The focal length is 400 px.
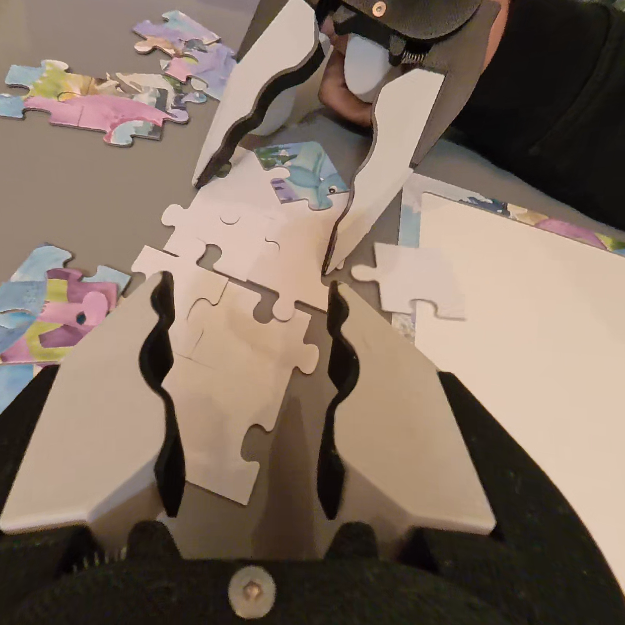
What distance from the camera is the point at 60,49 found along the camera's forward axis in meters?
0.245

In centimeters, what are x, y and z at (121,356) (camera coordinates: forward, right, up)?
(8.9, -4.6, -1.0)

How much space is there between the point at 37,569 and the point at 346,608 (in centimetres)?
4.2

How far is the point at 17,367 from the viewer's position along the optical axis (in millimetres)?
148

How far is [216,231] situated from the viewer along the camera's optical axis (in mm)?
213

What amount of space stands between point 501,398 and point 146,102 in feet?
0.879

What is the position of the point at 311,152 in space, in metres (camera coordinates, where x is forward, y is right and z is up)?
(0.266, -0.004, 0.105)

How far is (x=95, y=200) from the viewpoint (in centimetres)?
19.8

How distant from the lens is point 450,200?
0.283 m

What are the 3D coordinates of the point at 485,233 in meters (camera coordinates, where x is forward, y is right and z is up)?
(0.275, 0.106, 0.051)

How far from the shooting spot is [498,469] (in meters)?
0.075

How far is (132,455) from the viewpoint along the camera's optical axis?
0.067 metres

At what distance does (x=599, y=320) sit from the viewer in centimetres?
26.5

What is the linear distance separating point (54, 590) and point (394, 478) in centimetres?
5.3

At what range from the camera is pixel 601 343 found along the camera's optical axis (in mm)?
256
